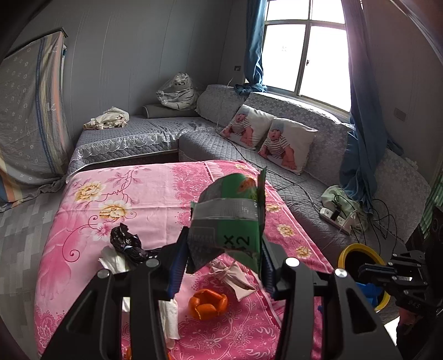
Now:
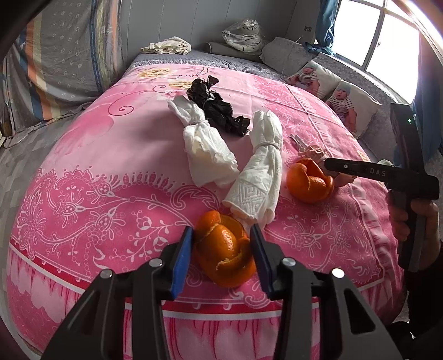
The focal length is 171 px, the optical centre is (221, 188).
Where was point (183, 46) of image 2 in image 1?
[120, 117]
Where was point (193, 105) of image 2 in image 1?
[115, 259]
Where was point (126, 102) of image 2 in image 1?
[72, 244]
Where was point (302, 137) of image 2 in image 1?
hidden
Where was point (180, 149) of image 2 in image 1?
hidden
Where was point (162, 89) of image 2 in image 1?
[95, 222]
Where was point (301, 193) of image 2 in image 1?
[198, 318]
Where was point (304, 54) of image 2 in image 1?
[236, 98]
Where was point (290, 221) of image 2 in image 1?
[195, 334]
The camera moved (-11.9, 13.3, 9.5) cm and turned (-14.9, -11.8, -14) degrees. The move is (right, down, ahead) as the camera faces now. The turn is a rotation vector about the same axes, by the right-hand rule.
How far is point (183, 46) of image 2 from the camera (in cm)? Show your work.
Match in image 1: (120, 117)
Lens distortion: too large to triangulate
Depth ≈ 122.5 cm
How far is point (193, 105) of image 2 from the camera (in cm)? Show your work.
Match in image 1: (115, 259)
Lens distortion: too large to triangulate
Depth ≈ 22.3 cm
